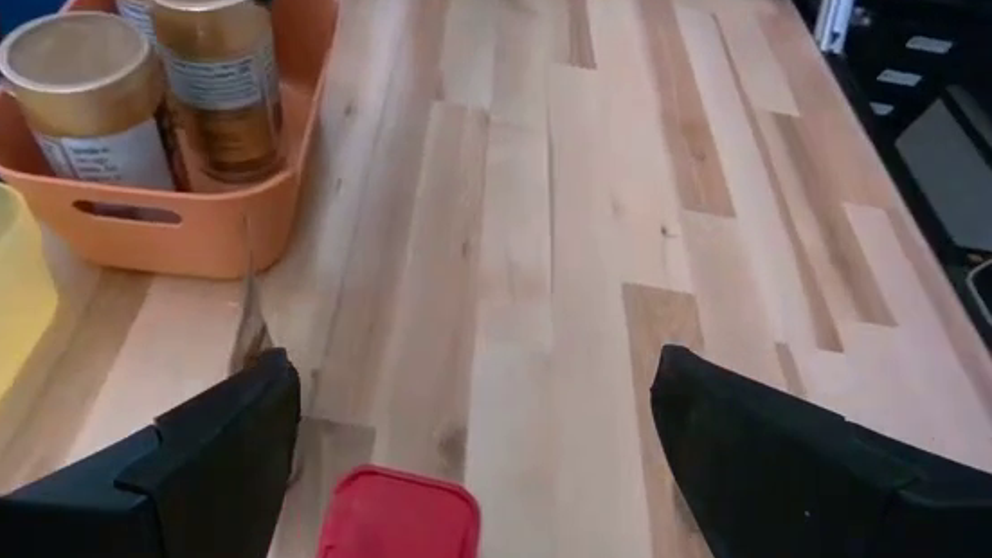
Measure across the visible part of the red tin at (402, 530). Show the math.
Physical span ≈ 4.9 cm
Edge pixels: (321, 530), (479, 530)
Span in the image = 479 - 321 = 158 px
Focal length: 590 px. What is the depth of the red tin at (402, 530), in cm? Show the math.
Distance from the camera = focal length × physical span / span in the image = 590 × 4.9 / 158 = 18.3 cm
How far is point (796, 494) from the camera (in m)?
0.07
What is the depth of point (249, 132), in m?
0.33
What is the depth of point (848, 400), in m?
0.33
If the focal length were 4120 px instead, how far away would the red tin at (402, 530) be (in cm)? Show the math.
Distance from the camera = focal length × physical span / span in the image = 4120 × 4.9 / 158 = 127.8 cm
